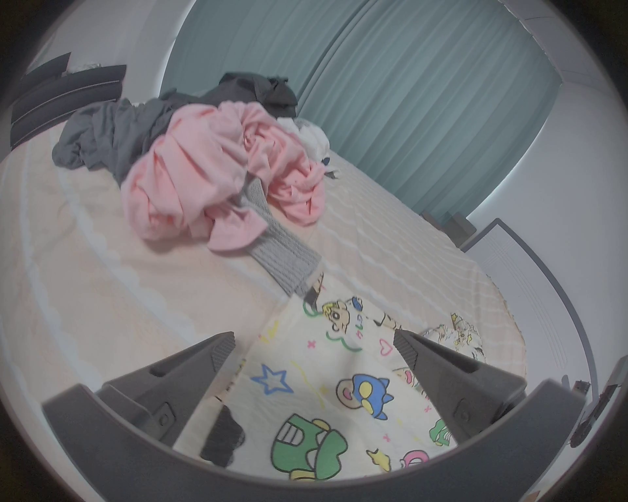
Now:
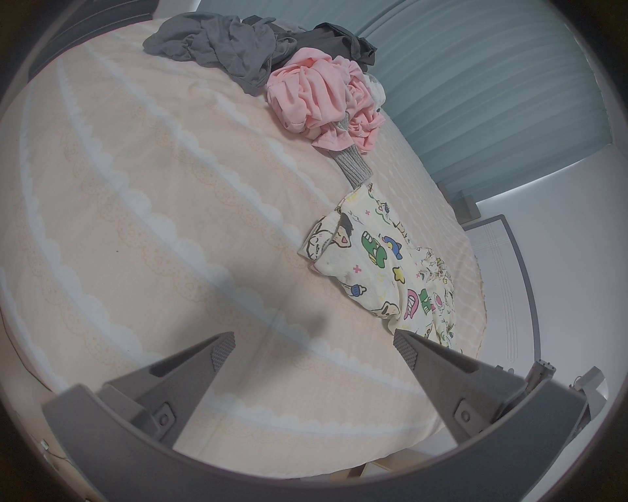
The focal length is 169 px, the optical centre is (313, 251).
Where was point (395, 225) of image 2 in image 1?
[380, 322]
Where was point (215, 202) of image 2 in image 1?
out of view
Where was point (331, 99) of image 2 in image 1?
[198, 171]
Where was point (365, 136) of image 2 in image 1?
[307, 199]
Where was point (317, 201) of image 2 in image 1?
hidden
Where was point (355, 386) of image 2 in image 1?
out of view
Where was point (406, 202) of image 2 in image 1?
[391, 265]
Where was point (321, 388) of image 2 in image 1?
out of view
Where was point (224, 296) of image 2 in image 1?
out of view
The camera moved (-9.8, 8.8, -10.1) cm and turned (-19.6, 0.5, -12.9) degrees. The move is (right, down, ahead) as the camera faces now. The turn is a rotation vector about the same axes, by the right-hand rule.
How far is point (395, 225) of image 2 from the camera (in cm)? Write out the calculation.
In image 1: (380, 322)
Lens distortion: too large to triangulate
Depth ≈ 31.8 cm
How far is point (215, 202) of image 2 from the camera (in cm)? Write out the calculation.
In image 1: out of view, so can't triangulate
Depth ≈ 13.1 cm
